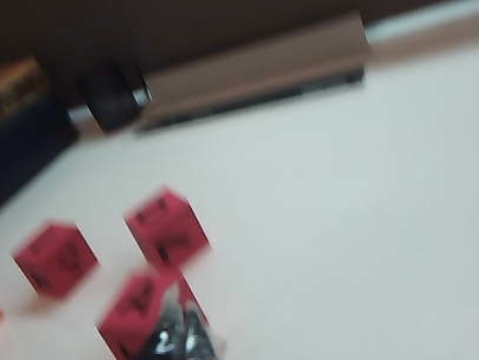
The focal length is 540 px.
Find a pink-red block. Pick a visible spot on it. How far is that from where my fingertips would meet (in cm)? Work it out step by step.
Where the fingertips would meet: at (182, 321), depth ≈ 9.6 cm
Pink-red block: at (132, 313), depth ≈ 38.7 cm
Ahead = object depth − fingertip depth = 38.7 − 9.6 = 29.1 cm
Right of the fingertips ≈ -6.3 cm
Down from the fingertips ≈ 10.7 cm
Distance = √(ahead² + right² + down²) = √(29.1² + (-6.3)² + 10.7²) = 31.6 cm
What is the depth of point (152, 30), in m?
0.878
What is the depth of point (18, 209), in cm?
78.3
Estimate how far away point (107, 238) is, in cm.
60.5
